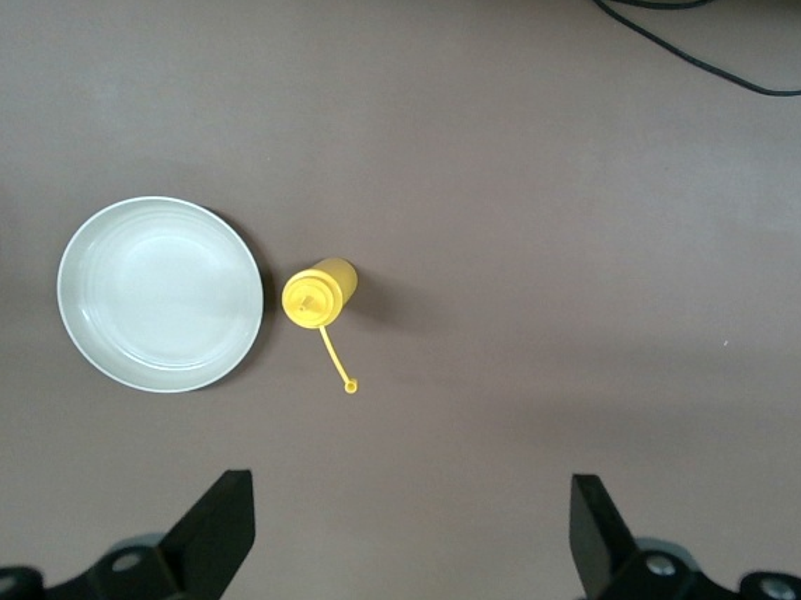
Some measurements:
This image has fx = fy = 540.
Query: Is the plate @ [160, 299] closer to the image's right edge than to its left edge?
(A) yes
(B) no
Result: (B)
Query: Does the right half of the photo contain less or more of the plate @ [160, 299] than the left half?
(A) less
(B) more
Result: (A)
